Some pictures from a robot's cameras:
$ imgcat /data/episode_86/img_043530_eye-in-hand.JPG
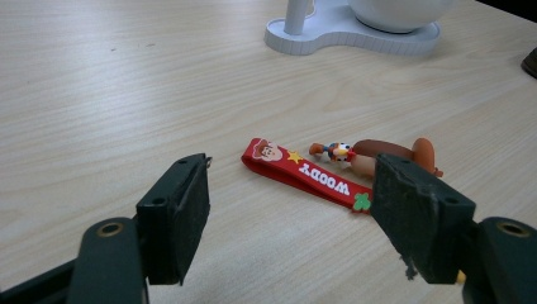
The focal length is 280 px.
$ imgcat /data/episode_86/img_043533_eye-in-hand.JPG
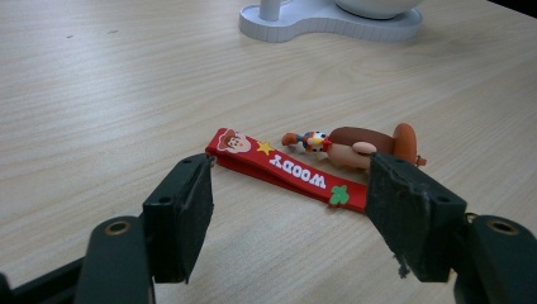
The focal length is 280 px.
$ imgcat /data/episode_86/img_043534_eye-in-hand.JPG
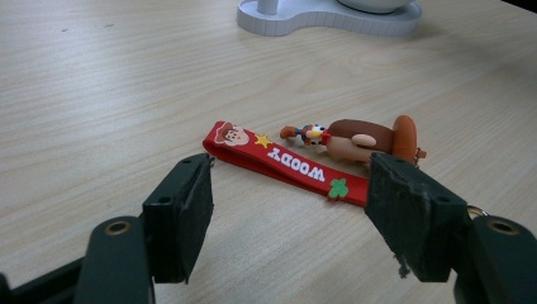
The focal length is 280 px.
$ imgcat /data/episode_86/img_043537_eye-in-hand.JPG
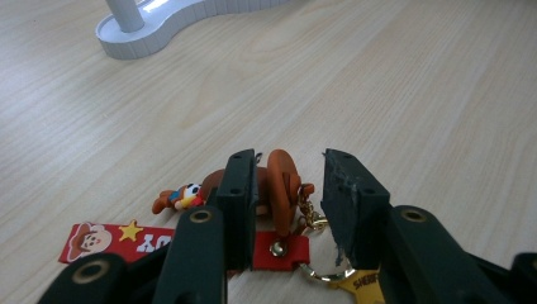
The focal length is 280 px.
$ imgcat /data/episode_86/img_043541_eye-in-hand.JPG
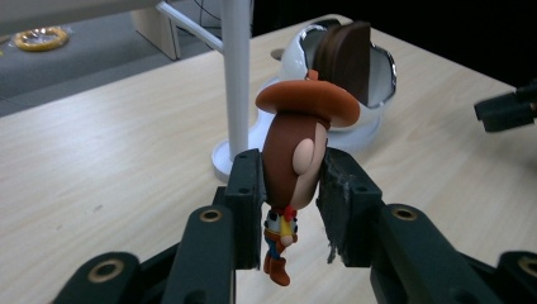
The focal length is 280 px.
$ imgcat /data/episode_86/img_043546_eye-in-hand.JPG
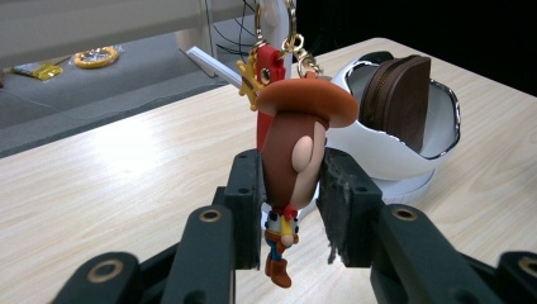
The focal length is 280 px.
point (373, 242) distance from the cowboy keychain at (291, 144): 39mm
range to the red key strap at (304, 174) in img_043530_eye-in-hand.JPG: 160mm
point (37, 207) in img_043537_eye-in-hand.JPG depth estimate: 145mm
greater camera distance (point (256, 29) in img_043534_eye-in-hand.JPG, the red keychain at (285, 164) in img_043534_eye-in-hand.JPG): point (256, 29) in img_043534_eye-in-hand.JPG
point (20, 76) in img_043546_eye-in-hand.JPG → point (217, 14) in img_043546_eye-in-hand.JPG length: 1433mm
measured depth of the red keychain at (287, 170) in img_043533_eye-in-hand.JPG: 146mm
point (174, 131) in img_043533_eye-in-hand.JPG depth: 165mm
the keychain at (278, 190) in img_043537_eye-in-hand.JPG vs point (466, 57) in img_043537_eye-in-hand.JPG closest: the keychain at (278, 190) in img_043537_eye-in-hand.JPG
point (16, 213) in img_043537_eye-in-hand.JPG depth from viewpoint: 144mm
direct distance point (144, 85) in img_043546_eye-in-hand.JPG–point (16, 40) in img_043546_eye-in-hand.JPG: 674mm
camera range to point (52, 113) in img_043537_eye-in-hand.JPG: 188mm
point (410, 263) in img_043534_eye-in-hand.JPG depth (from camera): 75mm
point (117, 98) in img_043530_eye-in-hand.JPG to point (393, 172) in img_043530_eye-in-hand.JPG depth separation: 114mm
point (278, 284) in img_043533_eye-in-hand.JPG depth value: 114mm
